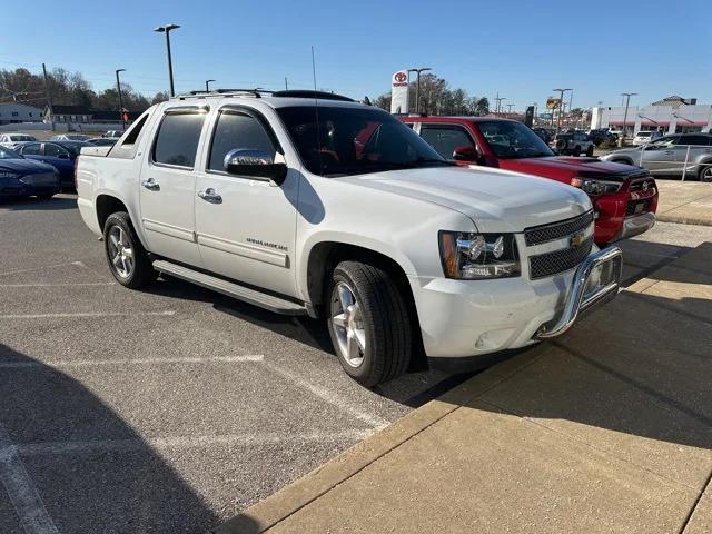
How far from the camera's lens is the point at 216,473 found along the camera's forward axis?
2.76 m

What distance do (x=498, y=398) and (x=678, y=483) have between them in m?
1.02

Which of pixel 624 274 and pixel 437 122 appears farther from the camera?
pixel 437 122

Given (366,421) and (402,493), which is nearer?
(402,493)

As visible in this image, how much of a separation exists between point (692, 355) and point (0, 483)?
440 centimetres

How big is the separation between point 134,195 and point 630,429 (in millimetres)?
4590

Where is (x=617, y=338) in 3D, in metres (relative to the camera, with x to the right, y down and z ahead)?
(2.04, 0.56, 4.26)

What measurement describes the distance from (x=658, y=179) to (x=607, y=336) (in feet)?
55.5

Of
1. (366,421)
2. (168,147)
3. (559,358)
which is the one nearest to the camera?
(366,421)

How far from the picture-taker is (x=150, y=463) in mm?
2836

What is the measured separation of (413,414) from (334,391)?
0.67 m

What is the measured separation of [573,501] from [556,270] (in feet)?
4.43

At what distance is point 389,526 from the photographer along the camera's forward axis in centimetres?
231

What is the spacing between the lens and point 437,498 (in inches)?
97.3

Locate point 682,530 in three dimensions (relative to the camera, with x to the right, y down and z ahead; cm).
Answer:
(137, 111, 229)

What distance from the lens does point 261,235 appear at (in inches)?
156

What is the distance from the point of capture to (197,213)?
14.8 feet

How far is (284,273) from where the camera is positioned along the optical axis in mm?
3893

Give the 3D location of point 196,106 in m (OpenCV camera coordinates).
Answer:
(-1.40, -1.41, 4.77)

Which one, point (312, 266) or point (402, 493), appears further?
point (312, 266)

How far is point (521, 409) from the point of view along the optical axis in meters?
3.23

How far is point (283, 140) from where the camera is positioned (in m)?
3.93

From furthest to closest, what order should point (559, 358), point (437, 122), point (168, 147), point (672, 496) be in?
1. point (437, 122)
2. point (168, 147)
3. point (559, 358)
4. point (672, 496)
